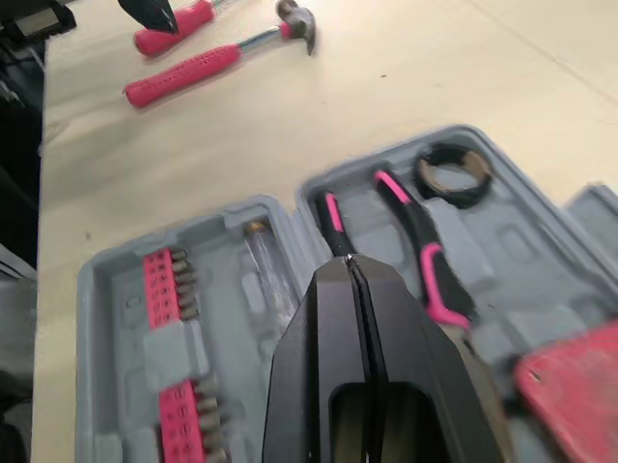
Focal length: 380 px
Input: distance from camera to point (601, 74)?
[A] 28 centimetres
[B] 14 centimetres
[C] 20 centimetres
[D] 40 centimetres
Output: A
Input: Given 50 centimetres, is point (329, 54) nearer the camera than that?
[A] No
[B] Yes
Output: B
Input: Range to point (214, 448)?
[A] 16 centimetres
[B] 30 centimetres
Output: A
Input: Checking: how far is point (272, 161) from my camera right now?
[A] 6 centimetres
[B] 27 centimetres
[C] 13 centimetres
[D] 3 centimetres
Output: B
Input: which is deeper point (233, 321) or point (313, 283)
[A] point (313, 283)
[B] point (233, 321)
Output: B
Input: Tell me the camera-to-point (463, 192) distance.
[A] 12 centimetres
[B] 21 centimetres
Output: B
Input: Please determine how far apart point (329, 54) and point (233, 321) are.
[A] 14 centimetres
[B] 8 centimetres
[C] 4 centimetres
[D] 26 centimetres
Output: D
